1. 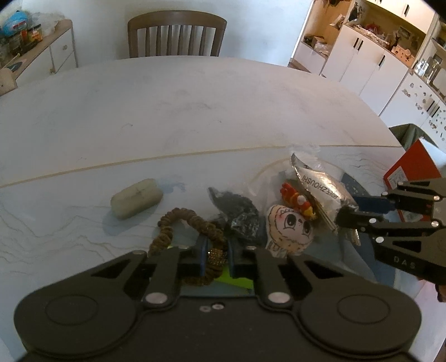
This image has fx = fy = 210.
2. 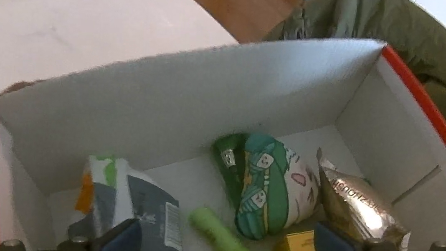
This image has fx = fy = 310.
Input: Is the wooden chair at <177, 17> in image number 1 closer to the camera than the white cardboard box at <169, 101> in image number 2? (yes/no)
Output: No.
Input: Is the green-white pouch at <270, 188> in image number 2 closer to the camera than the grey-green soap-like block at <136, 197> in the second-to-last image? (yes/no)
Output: No.
